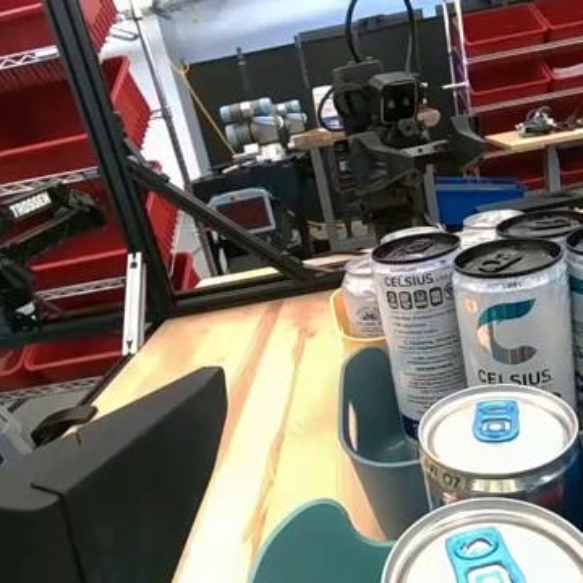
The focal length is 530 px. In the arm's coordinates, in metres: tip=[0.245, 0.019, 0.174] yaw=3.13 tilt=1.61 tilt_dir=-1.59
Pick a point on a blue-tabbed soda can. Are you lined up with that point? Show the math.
Blue-tabbed soda can: at (497, 434)
Spot straight below the gripper: (450, 575)
Error right in the picture ~ 0.024 m
Error up in the picture ~ 0.052 m
Picture right, in the arm's axes = (cos(yaw), sin(yaw)) = (cos(3.13), sin(3.13)) = (-1.000, 0.012)
Picture up, in the arm's axes = (-sin(yaw), cos(yaw)) = (-0.012, -1.000)
Move = error right * picture right + error up * picture up = 0.024 * (-1.000, 0.012) + 0.052 * (-0.012, -1.000) = (-0.025, -0.052) m
Goal = tip + move = (0.245, 0.019) + (-0.025, -0.052) = (0.220, -0.033) m
Length of the move = sqrt((-0.025)**2 + (-0.052)**2) = 0.058 m
Lined up (within 0.02 m)? 0.058 >= 0.02, so no
